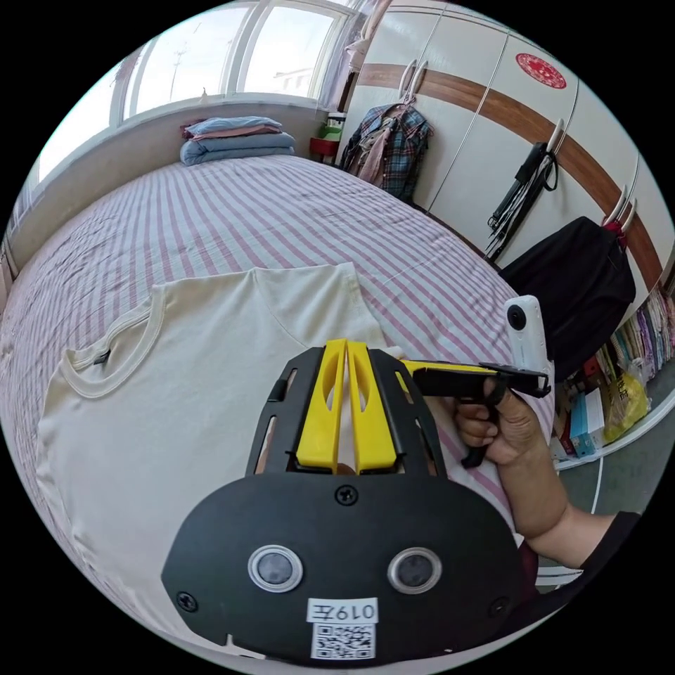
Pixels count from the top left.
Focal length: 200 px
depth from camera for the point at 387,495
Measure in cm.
4.6 cm

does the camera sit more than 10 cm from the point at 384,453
no

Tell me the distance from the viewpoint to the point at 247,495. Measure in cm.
4.4 cm

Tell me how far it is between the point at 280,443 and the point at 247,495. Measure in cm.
2.4 cm

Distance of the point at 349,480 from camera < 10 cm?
yes

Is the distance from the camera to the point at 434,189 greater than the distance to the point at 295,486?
yes

